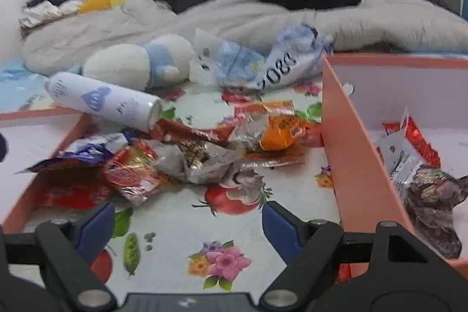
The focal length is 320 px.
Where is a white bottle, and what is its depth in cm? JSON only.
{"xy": [130, 107], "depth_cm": 48.2}
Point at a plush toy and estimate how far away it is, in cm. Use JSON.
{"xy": [161, 63], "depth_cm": 59.4}
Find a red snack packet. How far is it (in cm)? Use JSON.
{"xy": [132, 173], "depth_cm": 37.8}
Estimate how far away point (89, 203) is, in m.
0.352
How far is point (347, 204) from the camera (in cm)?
27.5
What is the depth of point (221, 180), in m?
0.389
